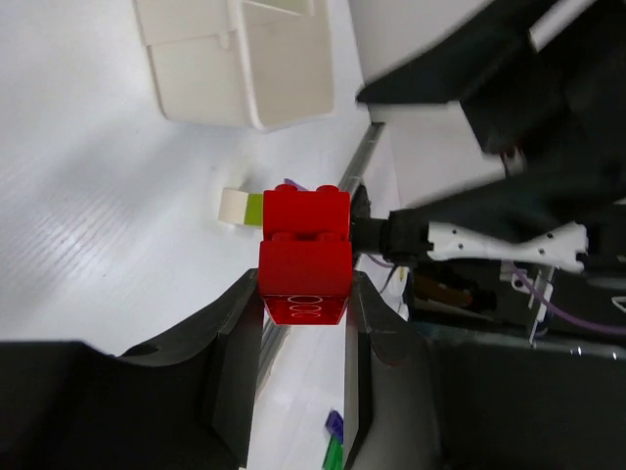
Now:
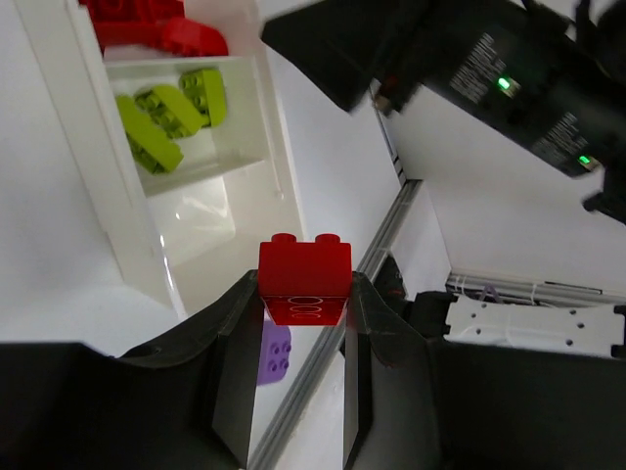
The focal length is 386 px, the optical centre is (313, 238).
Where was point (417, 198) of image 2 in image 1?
[381, 138]
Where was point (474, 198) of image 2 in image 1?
[431, 141]
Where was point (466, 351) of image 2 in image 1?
on the gripper
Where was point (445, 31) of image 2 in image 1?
moved
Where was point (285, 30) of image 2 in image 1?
moved
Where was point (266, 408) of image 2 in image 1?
hidden
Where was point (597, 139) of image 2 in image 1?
moved
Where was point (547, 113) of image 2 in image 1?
moved
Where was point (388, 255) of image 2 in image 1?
[360, 183]
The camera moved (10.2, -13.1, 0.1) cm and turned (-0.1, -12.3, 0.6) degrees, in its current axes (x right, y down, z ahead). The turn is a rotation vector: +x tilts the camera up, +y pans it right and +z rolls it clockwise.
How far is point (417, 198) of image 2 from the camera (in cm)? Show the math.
In image 1: (381, 138)
Lens distortion: small
With the camera's turn undone = (381, 138) rotated by (0.1, 12.3, -0.6) degrees = (470, 130)
Parallax in y = 130 − 198 = -68 px
Pixels from centre = 130 − 238 = -108 px
Depth = (focal length × move down − pixels from centre × move ahead) / parallax = (386 × (-13.1) − (-108) × 0.1) / (-68) = (-5056.6 − (-10.8)) / (-68) = -5045.8 / (-68) = 74.2 cm
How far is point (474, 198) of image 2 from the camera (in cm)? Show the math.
In image 1: (431, 141)
Lens distortion: small
With the camera's turn undone = (431, 141) rotated by (0.1, 12.3, -0.6) degrees = (528, 129)
Parallax in y = 129 − 198 = -69 px
Pixels from centre = 129 − 238 = -109 px
Depth = (focal length × move down − pixels from centre × move ahead) / parallax = (386 × (-13.1) − (-109) × 0.1) / (-69) = (-5056.6 − (-10.9)) / (-69) = -5045.7 / (-69) = 73.1 cm
